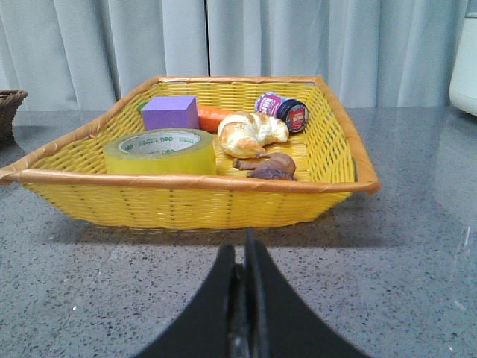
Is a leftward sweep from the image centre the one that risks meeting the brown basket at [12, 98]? yes
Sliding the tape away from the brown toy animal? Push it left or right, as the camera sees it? left
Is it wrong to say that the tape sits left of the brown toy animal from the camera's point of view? no
